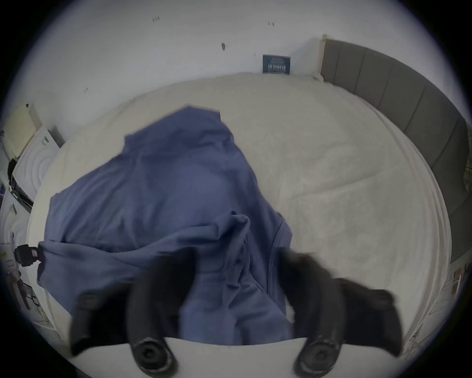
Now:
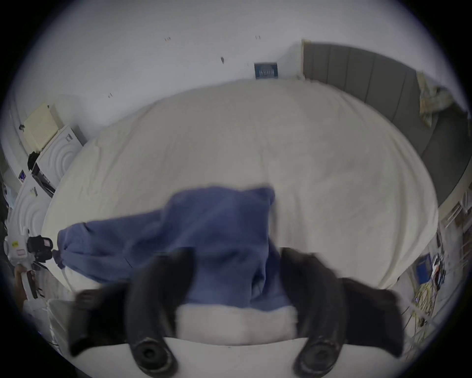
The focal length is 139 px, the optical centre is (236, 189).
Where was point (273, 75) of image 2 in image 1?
[284, 71]
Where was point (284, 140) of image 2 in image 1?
[344, 224]
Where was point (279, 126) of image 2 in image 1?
[332, 182]
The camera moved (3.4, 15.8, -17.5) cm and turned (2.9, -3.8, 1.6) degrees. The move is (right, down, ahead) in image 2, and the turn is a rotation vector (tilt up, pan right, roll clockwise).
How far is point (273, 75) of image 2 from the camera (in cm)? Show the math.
In image 1: (284, 71)
Lens distortion: too large to triangulate
Estimated depth ≈ 81.8 cm
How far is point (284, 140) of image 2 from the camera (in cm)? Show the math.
In image 1: (344, 224)
Lens distortion: too large to triangulate
Estimated depth ≈ 29.9 cm
